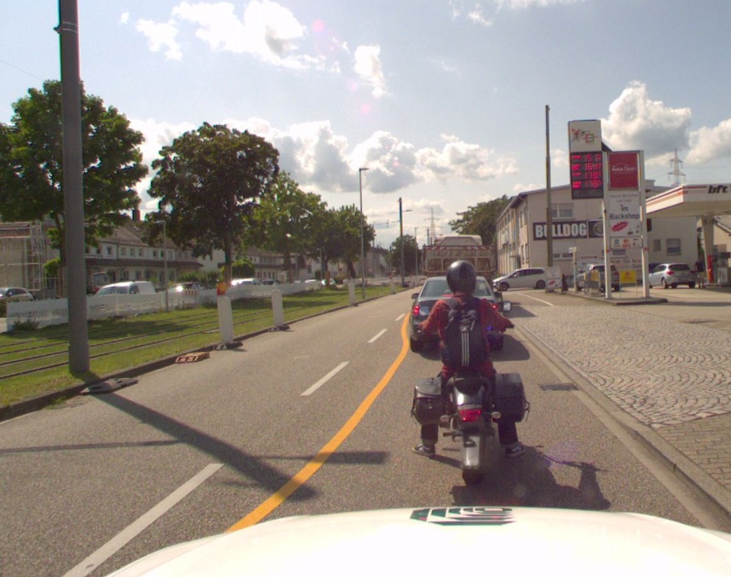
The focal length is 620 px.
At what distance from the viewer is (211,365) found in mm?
12166

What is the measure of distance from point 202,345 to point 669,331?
10446 mm

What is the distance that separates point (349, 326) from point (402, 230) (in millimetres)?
51868

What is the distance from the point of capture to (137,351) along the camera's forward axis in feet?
50.7

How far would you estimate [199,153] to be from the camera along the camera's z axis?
40.4 m

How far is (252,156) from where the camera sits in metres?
41.0

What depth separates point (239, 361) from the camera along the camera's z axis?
1247 cm

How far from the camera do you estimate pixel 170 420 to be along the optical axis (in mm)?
7399

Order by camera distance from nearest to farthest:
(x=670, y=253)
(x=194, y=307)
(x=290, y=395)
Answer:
(x=290, y=395) → (x=194, y=307) → (x=670, y=253)

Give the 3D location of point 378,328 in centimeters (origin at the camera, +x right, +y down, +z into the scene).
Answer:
(47, 109, 1742)

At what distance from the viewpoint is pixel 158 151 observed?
141 feet

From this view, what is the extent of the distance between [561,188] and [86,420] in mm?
44990

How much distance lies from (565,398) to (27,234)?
5118 centimetres

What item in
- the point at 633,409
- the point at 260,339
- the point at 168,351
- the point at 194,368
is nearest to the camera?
the point at 633,409

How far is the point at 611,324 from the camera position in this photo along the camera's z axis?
49.3 feet

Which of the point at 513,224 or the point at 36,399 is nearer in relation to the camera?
the point at 36,399

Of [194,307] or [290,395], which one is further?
[194,307]

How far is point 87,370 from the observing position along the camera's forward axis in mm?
11222

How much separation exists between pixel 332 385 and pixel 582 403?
139 inches

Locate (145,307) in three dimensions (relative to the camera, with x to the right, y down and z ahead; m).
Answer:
(-10.21, 0.85, 31.69)

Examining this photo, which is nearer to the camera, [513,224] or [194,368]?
[194,368]

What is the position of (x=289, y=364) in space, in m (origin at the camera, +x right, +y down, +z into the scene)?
(-1.27, 1.33, 11.49)

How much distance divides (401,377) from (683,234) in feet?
182
